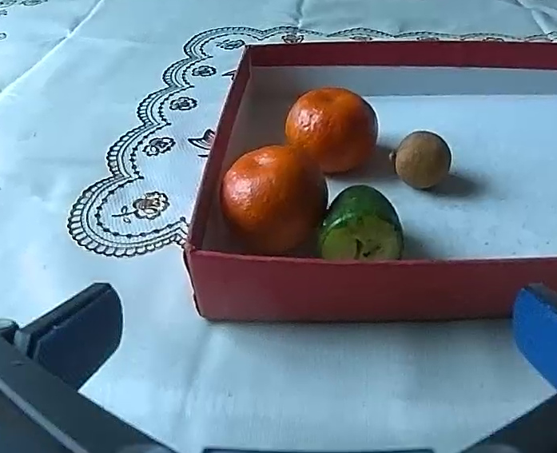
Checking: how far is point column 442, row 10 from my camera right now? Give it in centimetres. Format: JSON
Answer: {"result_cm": 49.1}
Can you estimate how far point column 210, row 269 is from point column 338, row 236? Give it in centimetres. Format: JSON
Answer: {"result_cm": 4.9}
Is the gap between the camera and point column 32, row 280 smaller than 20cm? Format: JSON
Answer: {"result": false}
